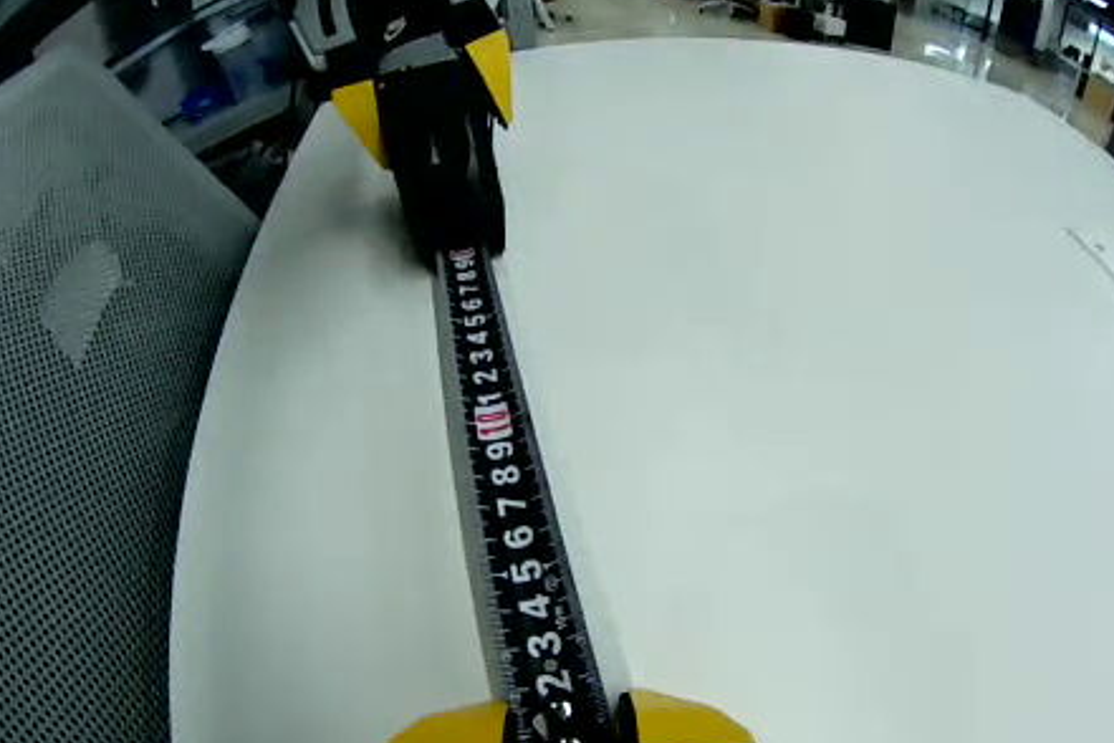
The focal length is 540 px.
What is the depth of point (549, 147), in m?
0.303
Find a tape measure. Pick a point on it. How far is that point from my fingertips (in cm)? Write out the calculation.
Where the fingertips would meet: at (591, 693), depth ≈ 12.5 cm
Tape measure: at (529, 612), depth ≈ 12.9 cm
Forward = object depth - fingertip depth = 12.9 - 12.5 = 0.4 cm
Right of the fingertips ≈ -1.6 cm
Down from the fingertips ≈ -2.1 cm
Distance = √(forward² + right² + down²) = √(0.4² + (-1.6)² + (-2.1)²) = 2.7 cm
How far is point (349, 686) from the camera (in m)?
0.132
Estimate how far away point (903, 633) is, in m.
0.129
